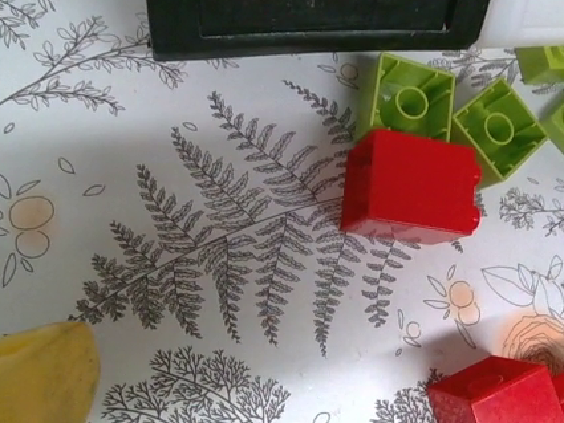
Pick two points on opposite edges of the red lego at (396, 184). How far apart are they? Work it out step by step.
True span ≈ 4.7 cm
Edge pixels: (345, 177), (475, 196)
Apparent span = √((475 − 345)² + (196 − 177)²) = 131 px
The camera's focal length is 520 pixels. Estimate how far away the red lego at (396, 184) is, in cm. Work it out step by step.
Distance from the camera = focal length × true span / apparent span = 520 × 4.7 / 131 = 18.7 cm
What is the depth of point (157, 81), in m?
0.189
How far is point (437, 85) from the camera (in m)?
0.204
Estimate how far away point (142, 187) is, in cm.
17.8
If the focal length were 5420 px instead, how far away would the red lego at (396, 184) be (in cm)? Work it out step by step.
Distance from the camera = focal length × true span / apparent span = 5420 × 4.7 / 131 = 194.5 cm
